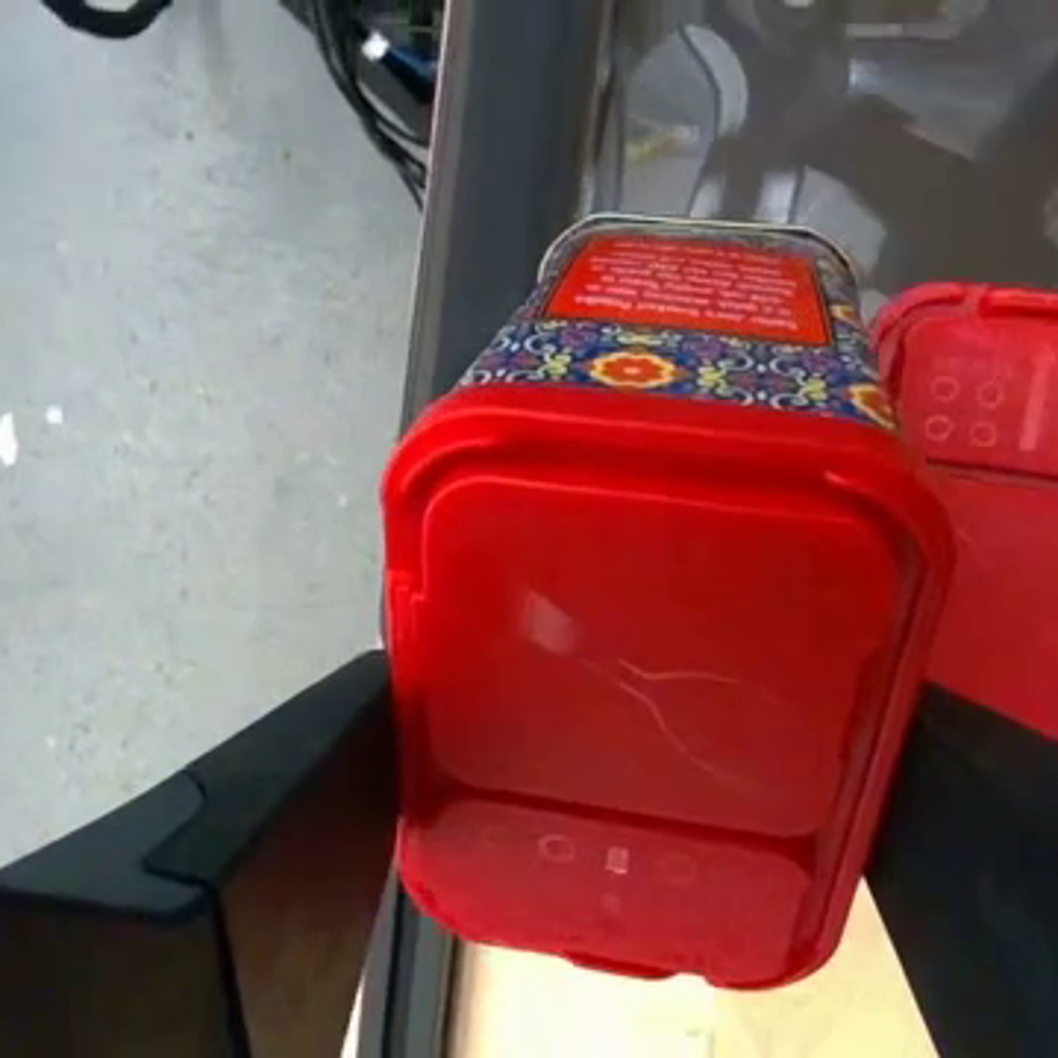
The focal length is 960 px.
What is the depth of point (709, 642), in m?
0.081
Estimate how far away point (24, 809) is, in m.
1.279
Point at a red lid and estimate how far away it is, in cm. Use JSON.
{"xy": [674, 556], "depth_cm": 7.8}
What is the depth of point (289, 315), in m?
1.154
